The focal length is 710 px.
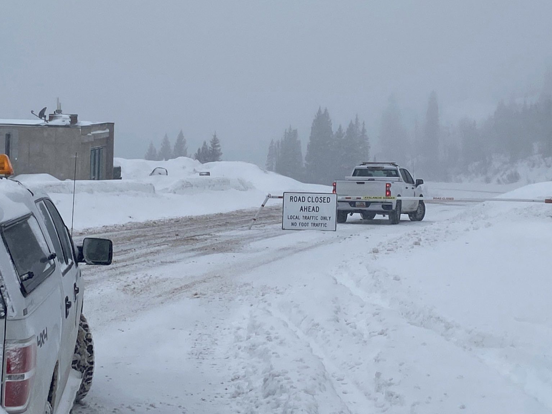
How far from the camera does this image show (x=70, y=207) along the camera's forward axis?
22275mm

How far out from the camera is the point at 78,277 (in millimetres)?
5404

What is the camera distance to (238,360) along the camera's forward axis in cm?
692

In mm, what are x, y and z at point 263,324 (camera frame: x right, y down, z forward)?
(-141, 1344, 8127)

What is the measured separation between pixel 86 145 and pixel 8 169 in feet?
123

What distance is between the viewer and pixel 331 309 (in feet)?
28.6

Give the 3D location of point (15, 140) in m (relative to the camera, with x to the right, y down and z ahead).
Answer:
(-14.45, -3.68, 39.63)

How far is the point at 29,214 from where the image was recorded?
3.66 m

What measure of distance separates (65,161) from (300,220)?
2425cm

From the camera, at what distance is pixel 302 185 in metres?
52.2

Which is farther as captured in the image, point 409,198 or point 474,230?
point 409,198

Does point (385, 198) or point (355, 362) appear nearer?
point (355, 362)

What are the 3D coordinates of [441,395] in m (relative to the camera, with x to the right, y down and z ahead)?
(1.30, 1.48, 5.60)

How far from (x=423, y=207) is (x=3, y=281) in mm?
22854

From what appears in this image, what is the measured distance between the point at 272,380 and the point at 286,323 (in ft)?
7.61

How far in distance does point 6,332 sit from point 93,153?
40.9m

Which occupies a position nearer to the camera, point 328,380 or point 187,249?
point 328,380

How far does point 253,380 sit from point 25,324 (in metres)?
3.64

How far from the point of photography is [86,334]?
5450 mm

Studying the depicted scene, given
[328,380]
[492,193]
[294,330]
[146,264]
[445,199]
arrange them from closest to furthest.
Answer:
[328,380], [294,330], [146,264], [445,199], [492,193]

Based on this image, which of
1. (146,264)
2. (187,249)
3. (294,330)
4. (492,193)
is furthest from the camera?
(492,193)

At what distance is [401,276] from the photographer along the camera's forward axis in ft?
34.1

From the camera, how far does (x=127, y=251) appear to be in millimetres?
14362
